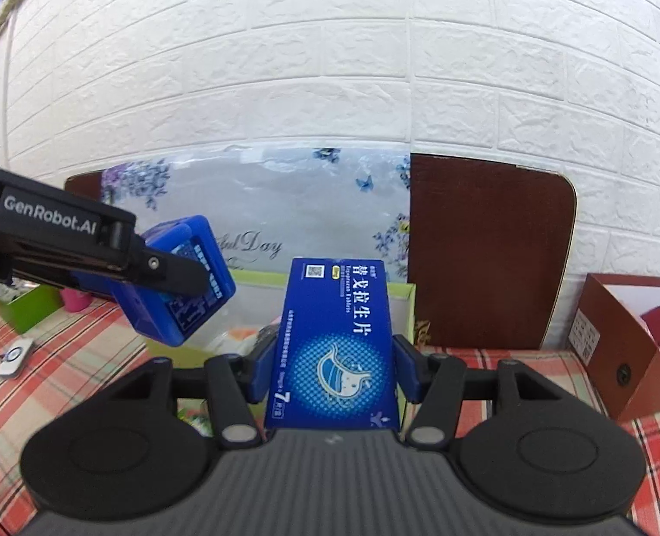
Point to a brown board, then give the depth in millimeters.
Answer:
[487, 252], 343 millimeters

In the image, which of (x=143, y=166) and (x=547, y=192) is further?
(x=143, y=166)

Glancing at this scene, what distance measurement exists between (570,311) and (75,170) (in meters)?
0.885

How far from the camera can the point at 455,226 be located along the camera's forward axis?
34.1cm

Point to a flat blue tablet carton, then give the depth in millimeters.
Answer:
(339, 347), 131 millimeters

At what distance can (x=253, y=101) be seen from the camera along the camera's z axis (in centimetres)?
35.3

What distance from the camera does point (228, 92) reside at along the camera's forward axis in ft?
1.160

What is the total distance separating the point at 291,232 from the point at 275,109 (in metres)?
0.155

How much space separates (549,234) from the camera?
0.316 meters

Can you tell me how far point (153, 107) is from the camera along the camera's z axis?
0.379m

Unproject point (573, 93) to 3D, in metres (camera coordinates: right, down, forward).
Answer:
(0.295, -0.210, 0.259)

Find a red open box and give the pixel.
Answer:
[625, 342]

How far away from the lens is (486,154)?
32.1 centimetres

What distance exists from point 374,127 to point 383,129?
0.011 m

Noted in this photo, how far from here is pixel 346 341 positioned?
5.23 inches

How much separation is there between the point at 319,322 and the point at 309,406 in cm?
4.1

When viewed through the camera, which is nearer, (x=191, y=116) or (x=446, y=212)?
(x=446, y=212)

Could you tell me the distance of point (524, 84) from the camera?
275mm

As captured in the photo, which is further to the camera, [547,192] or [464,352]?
[464,352]

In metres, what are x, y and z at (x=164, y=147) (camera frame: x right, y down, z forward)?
(-0.243, -0.176, 0.402)
